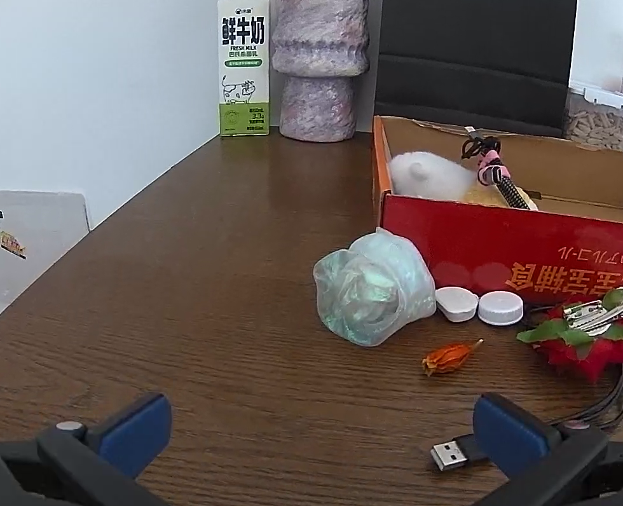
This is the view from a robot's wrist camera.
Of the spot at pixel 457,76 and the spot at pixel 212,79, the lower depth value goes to the spot at pixel 457,76.
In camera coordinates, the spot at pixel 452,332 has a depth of 0.28 m.
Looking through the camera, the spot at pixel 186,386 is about 0.24 m away.
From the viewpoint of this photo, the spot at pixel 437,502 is 0.17 m away.
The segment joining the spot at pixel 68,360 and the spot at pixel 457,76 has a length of 0.55 m.
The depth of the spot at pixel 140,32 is 0.72 m.
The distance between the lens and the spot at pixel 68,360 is 0.25 m.
